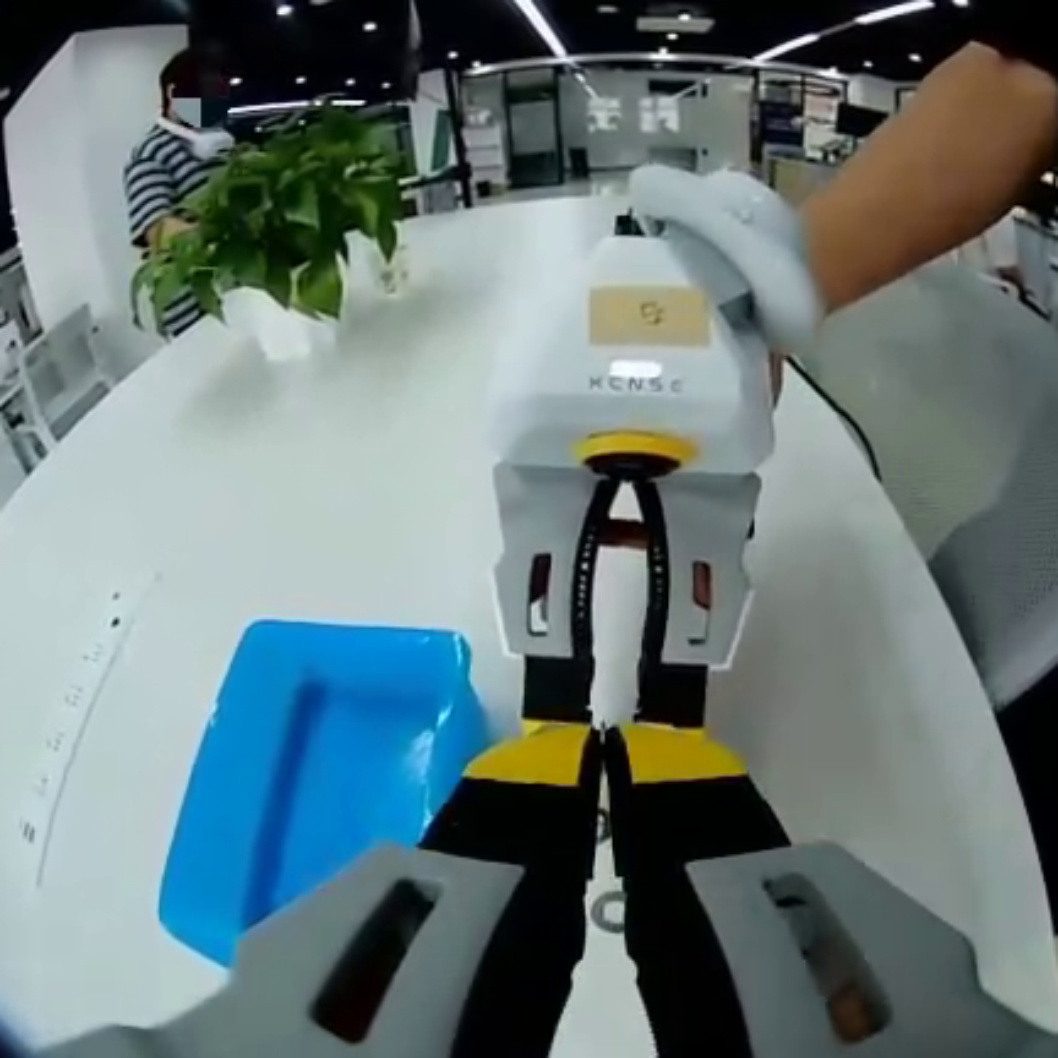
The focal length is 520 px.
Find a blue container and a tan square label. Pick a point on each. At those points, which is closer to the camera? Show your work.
Blue container: pixel (341, 735), depth ≈ 21.6 cm
Tan square label: pixel (630, 317), depth ≈ 10.4 cm
Comparison: 10.4 < 21.6
Closer: tan square label
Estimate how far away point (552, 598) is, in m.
0.164
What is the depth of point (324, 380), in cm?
54.0
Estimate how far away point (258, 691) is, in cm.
20.0
